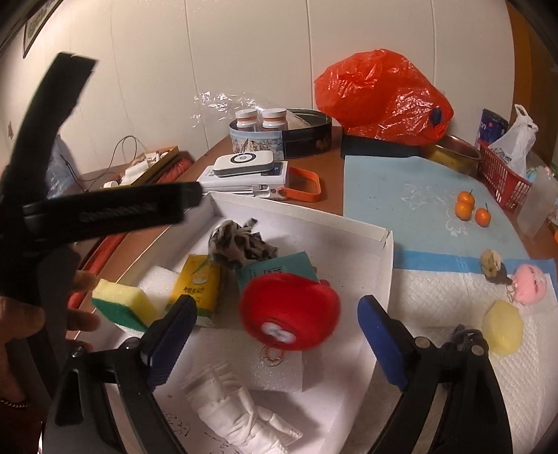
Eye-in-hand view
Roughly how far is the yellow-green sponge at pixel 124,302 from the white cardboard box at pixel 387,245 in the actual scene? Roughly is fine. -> The straight-line distance between the yellow-green sponge at pixel 124,302 and the white cardboard box at pixel 387,245 is 10 inches.
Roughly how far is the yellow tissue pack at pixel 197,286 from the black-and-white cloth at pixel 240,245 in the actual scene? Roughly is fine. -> The straight-line distance between the yellow tissue pack at pixel 197,286 and the black-and-white cloth at pixel 240,245 is 2 inches.
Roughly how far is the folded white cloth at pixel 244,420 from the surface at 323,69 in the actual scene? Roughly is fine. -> The straight-line distance between the folded white cloth at pixel 244,420 and the surface at 323,69 is 29 inches.
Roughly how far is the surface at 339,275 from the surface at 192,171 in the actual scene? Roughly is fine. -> The straight-line distance between the surface at 339,275 and the surface at 192,171 is 15 inches.
